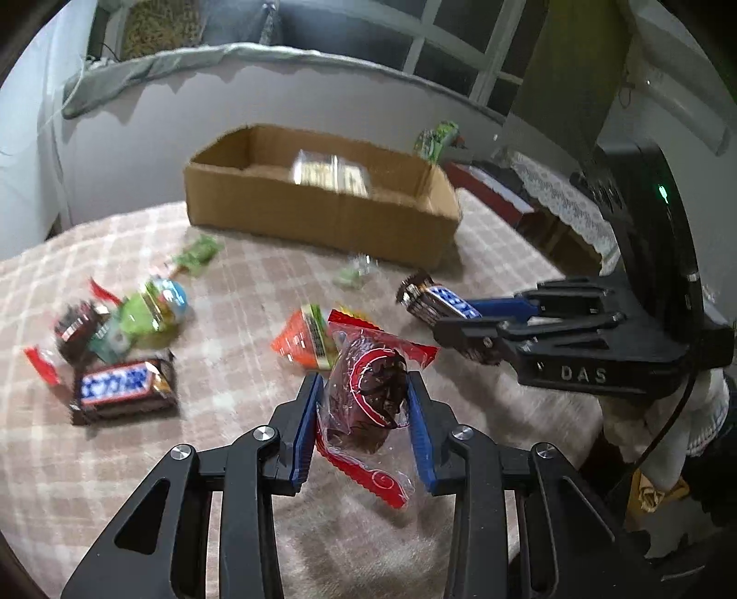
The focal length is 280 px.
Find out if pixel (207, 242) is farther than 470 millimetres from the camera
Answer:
no
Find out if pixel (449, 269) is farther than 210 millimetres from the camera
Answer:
yes
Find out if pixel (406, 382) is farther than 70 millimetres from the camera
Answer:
yes
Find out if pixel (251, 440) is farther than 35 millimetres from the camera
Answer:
yes
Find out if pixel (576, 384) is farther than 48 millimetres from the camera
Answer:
yes
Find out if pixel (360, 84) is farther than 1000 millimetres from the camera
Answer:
no
